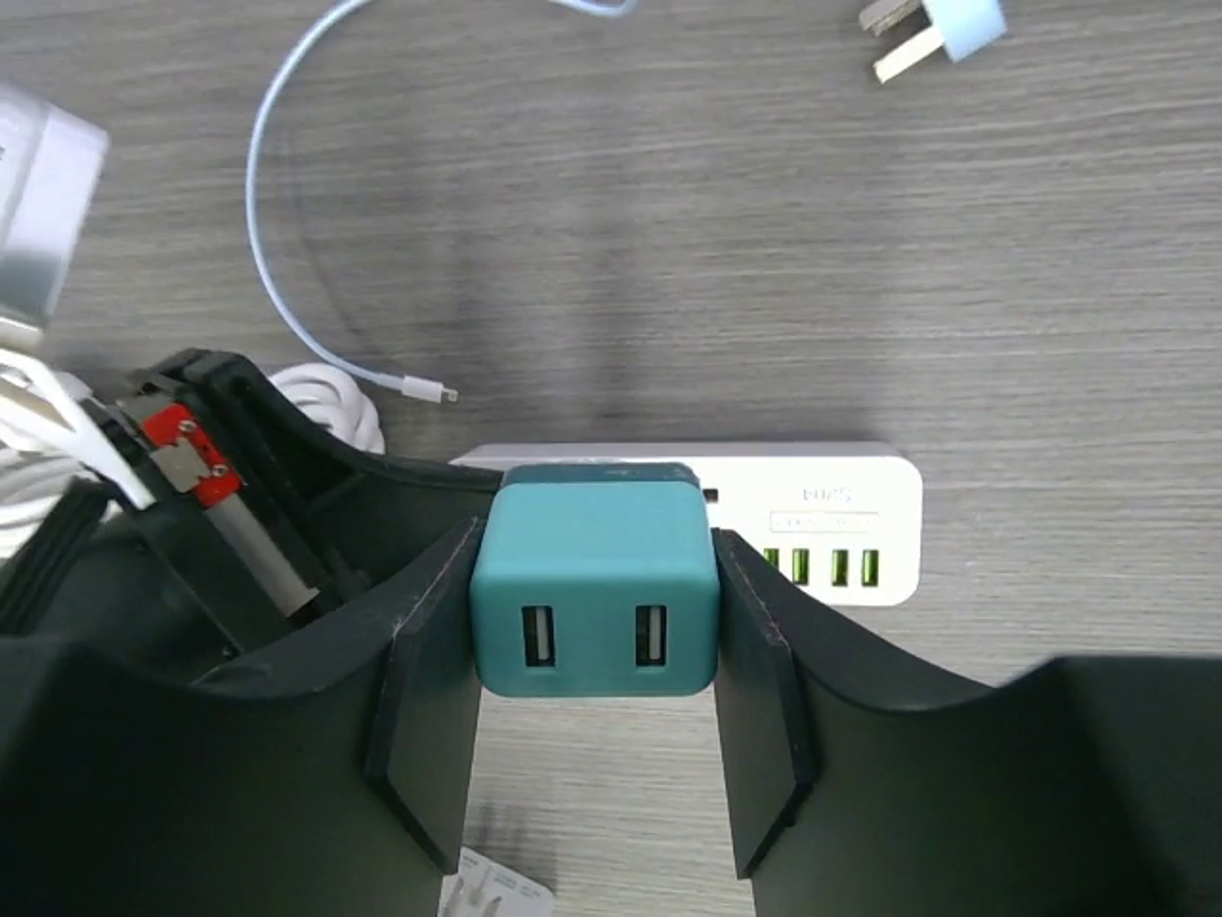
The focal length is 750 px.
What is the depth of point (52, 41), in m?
0.284
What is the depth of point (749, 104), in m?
0.249
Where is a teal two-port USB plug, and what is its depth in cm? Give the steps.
Pixel: (596, 583)
Edges: (470, 580), (718, 580)
Size in the image = 718 - 470 = 248 px
Real size ≈ 3.9 cm
Depth = focal length × real size / size in the image = 750 × 3.9 / 248 = 11.8 cm
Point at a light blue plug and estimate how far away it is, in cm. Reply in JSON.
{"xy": [948, 31], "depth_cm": 21.7}
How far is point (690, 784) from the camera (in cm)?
29.2
